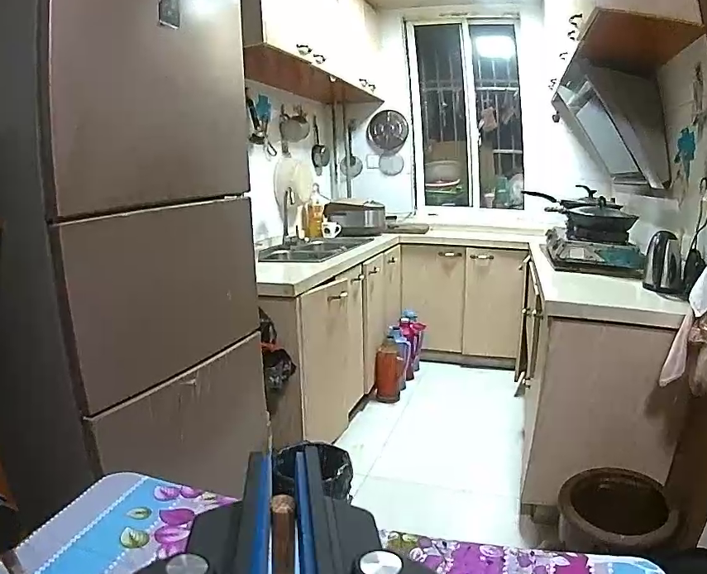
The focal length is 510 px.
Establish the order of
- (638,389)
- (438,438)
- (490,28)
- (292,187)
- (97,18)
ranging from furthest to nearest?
(490,28)
(292,187)
(438,438)
(638,389)
(97,18)

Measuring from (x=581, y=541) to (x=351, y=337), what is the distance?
1.34 m

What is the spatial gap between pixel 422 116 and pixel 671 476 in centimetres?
274.7

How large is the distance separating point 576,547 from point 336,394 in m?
1.19

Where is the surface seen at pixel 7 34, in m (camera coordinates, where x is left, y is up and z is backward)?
(0.613, 0.501, -0.700)

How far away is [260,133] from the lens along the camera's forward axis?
97.07 inches

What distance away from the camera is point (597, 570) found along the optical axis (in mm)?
465

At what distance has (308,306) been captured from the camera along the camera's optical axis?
1.77m

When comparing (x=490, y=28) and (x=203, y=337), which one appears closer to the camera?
(x=203, y=337)

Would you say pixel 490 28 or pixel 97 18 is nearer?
pixel 97 18

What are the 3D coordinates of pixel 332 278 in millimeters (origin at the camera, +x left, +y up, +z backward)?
(84, 34, -2002)

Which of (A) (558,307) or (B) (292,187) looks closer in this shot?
(A) (558,307)

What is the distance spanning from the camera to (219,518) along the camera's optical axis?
87mm

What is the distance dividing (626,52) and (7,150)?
194.5 centimetres

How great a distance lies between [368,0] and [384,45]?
14.50 inches

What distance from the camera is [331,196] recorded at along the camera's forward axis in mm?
3354

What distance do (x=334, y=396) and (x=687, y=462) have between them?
140.0 centimetres

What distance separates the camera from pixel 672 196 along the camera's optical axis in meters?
1.65

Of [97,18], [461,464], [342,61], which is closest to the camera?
[97,18]

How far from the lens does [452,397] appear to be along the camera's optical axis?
8.742 feet

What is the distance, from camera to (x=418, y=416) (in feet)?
8.05

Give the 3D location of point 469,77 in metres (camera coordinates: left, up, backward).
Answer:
(-0.820, 1.441, -3.223)

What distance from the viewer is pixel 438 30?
3174mm
